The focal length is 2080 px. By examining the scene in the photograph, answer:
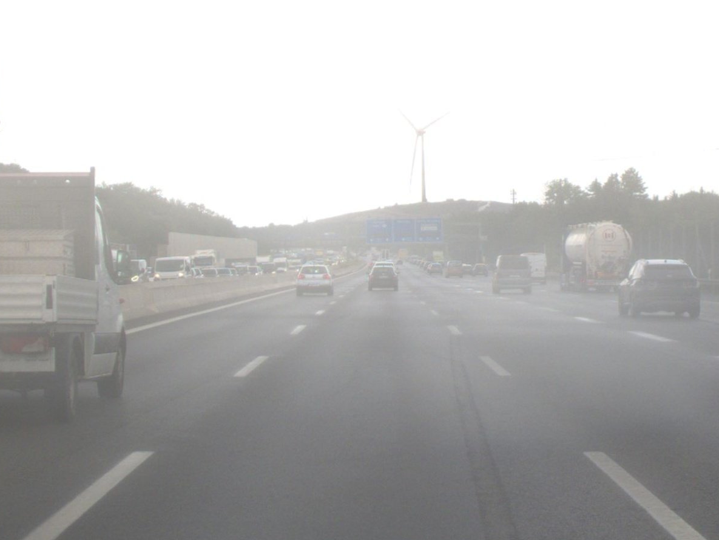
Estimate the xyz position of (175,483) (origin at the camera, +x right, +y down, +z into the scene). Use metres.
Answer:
(-1.25, 1.45, 14.21)

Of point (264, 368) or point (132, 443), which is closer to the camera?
point (132, 443)

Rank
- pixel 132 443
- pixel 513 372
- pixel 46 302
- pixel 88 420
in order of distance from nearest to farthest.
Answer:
1. pixel 46 302
2. pixel 132 443
3. pixel 88 420
4. pixel 513 372

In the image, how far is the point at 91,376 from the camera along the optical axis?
19.4 metres

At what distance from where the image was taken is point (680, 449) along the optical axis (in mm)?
17076

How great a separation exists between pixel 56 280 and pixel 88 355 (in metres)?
1.03

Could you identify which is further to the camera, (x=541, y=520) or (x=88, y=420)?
(x=88, y=420)

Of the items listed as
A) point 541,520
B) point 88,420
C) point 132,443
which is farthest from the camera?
point 88,420

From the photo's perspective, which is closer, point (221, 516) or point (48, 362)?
point (221, 516)

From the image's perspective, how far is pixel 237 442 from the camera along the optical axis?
58.1 ft

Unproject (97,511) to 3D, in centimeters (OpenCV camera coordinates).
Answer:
(-160, 146, 1275)

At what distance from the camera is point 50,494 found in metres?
13.7

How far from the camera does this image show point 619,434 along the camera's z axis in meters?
18.5

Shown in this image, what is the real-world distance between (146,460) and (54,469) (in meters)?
0.93

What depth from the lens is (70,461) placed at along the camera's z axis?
52.5 ft

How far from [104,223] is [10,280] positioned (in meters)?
2.74

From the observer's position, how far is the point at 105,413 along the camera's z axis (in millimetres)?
20936

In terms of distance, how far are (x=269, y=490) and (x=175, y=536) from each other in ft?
7.99

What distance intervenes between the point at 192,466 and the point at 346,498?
227 centimetres

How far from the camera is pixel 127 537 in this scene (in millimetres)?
11514

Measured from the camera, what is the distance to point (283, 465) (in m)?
15.6

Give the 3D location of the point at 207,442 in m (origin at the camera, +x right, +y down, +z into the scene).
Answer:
(-1.28, 1.44, 17.53)

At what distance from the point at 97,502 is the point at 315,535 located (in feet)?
7.00
